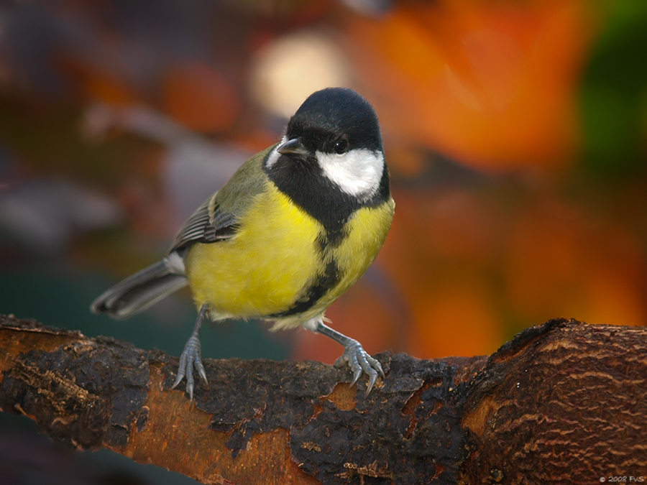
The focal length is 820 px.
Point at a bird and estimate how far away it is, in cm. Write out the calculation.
Position in the image: (280, 234)
Edges: (172, 385), (379, 137)
Size in the image = √((379 − 172)² + (385 − 137)²) = 323 px
Physical size ≈ 8.3 cm
Depth = focal length × physical size / size in the image = 820 × 8.3 / 323 = 21.1 cm
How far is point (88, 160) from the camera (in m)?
0.246
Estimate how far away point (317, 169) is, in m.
0.207
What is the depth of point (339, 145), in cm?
20.6
